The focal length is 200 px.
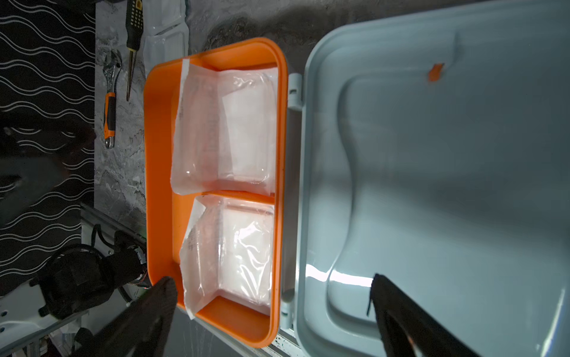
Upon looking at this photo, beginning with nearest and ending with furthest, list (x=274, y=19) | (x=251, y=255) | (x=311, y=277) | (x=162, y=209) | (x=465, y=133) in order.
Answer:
(x=465, y=133) < (x=311, y=277) < (x=251, y=255) < (x=162, y=209) < (x=274, y=19)

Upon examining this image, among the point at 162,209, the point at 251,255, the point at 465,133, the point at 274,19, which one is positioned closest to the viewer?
the point at 465,133

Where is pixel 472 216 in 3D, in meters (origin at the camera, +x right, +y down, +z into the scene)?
(0.128, 0.025, 0.129)

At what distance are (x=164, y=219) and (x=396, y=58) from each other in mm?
259

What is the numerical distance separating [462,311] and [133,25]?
59.6cm

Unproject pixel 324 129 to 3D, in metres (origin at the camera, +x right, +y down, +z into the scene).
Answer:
(0.035, -0.031, 0.144)

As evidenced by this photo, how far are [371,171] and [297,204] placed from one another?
0.058 m

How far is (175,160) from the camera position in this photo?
0.165 metres

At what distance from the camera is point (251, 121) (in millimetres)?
173

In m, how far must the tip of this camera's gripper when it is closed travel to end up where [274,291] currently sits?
0.059

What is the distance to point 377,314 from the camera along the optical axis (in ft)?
0.303

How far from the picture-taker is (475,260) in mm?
131

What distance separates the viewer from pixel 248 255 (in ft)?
0.597

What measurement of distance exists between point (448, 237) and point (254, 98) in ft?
0.563

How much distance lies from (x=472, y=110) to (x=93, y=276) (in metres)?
0.538

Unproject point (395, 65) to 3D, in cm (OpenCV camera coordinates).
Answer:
(7.8, -6.7, 13.1)

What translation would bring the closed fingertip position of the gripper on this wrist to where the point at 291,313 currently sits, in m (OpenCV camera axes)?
(0.010, 0.043, 0.050)

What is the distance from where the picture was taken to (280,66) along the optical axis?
13.4 cm

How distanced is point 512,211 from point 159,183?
293mm

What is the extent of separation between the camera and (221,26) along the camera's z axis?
309mm

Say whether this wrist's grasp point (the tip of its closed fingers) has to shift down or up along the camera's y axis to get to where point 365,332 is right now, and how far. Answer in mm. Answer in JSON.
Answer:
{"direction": "down", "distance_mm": 61}

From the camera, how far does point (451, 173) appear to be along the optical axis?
0.427ft

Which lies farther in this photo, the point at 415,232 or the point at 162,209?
the point at 162,209

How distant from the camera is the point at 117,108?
456 millimetres

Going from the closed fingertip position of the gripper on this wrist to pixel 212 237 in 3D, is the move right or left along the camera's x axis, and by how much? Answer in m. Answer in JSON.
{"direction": "left", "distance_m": 0.060}

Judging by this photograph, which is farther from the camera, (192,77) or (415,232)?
(192,77)

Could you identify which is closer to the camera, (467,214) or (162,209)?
(467,214)
